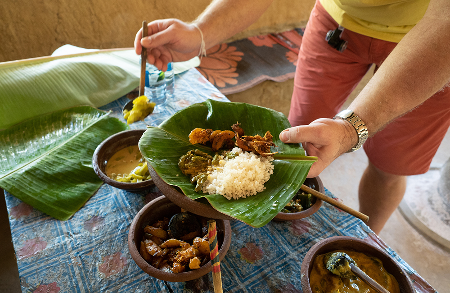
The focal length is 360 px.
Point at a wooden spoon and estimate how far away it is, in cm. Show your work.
Position in the image: (335, 203)
Edges: (302, 186), (367, 219)
Size in pixels = sqrt((367 - 302)^2 + (219 - 186)^2) = 73 px
Physical size ≈ 15.3 cm
Distance from the camera = focal length * physical size / size in pixels = 360 * 15.3 / 73 = 75.5 cm
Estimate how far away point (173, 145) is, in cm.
73.1
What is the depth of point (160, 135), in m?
0.723
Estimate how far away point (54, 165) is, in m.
0.869
